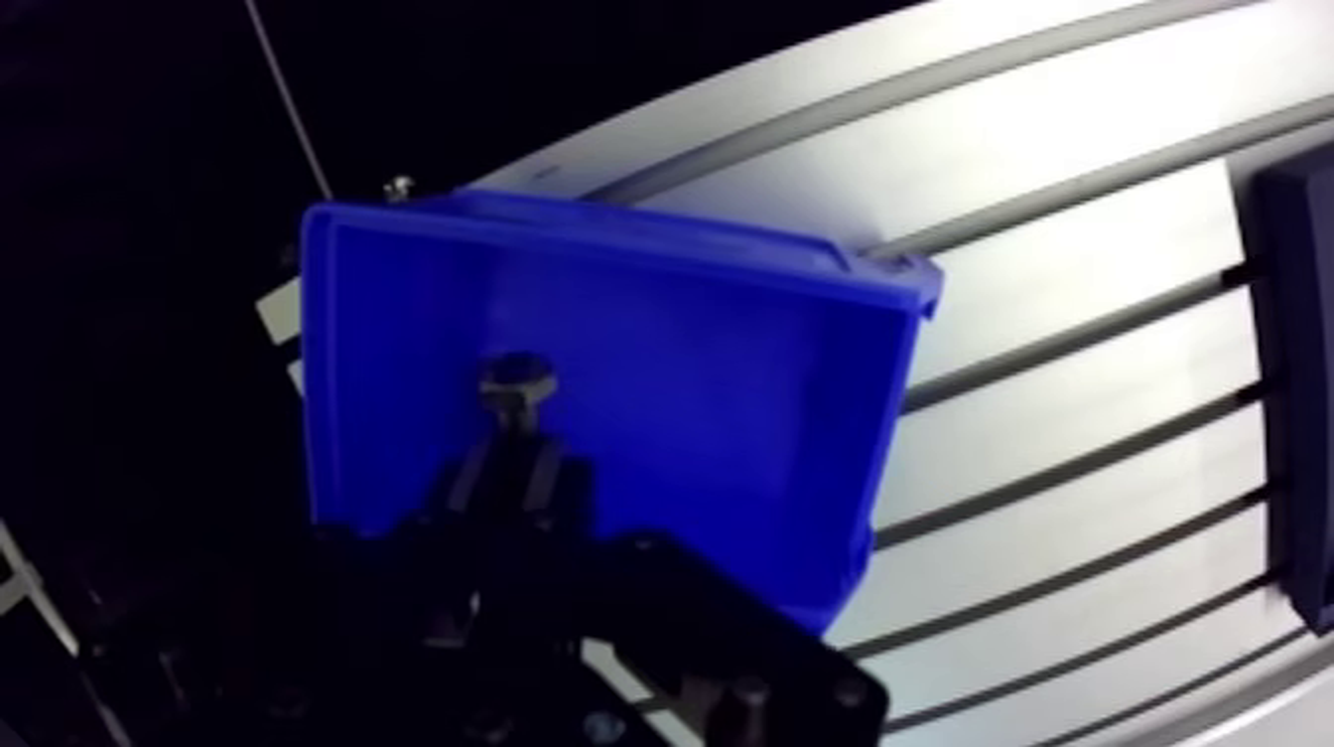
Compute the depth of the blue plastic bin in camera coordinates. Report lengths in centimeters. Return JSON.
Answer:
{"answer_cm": 25.8}
